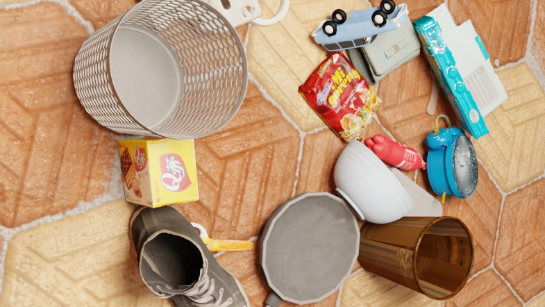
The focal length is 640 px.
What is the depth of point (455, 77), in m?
1.110
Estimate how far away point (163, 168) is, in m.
0.784
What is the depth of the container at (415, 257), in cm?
105.5
